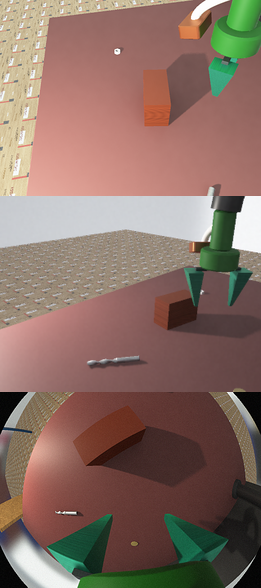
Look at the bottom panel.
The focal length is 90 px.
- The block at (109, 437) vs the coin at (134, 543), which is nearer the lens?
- the block
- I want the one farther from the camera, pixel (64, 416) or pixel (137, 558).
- pixel (137, 558)
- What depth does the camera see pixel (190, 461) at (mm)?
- 177 mm
